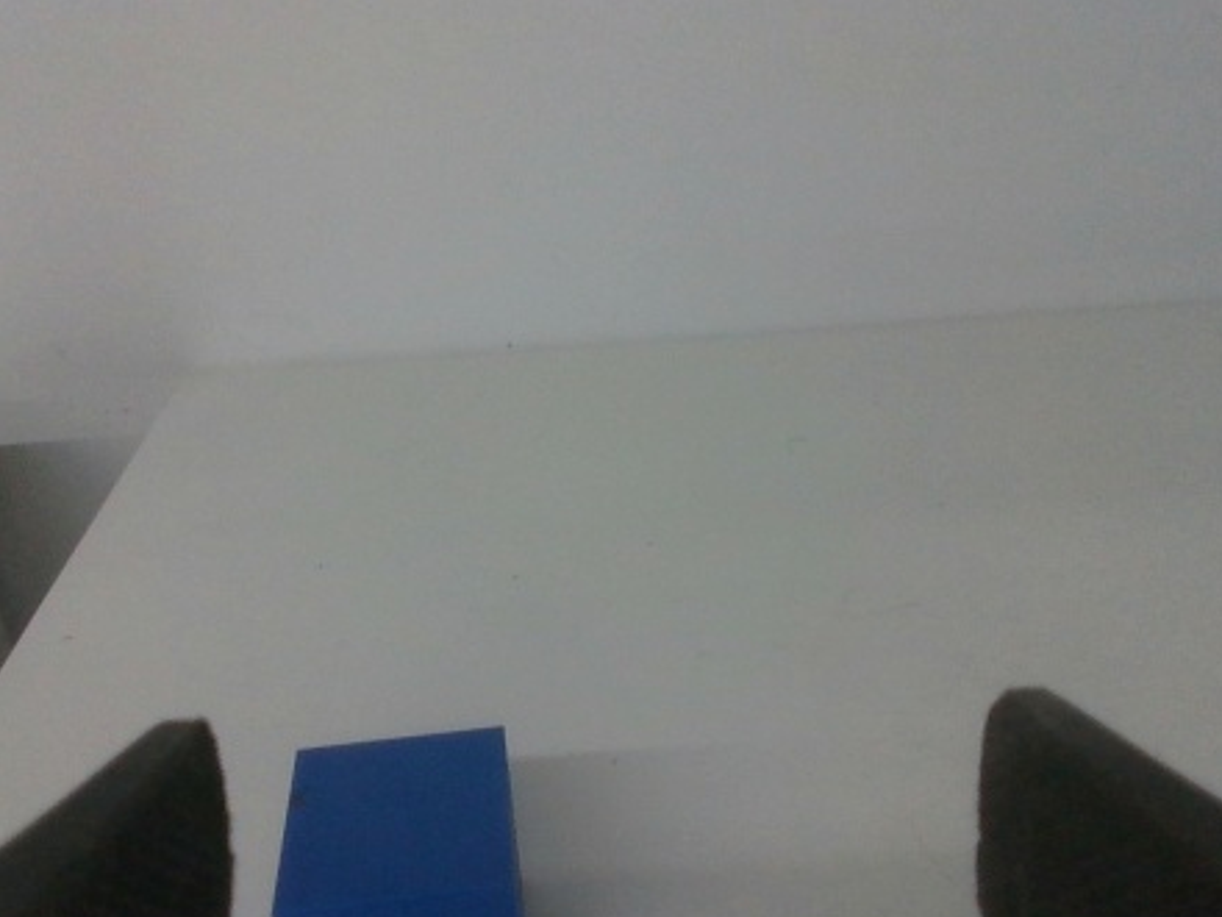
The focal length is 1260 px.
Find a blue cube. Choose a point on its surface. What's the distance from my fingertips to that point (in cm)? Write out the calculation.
Where the fingertips would meet: at (612, 804), depth ≈ 11.9 cm
Blue cube: at (395, 873), depth ≈ 27.2 cm
Forward = object depth − fingertip depth = 27.2 − 11.9 = 15.3 cm
Right of the fingertips ≈ -4.2 cm
Down from the fingertips ≈ 5.5 cm
Total distance = √(forward² + right² + down²) = √(15.3² + (-4.2)² + 5.5²) = 16.8 cm
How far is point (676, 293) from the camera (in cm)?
64.2
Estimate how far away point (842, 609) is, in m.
0.434
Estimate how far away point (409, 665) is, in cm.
42.7
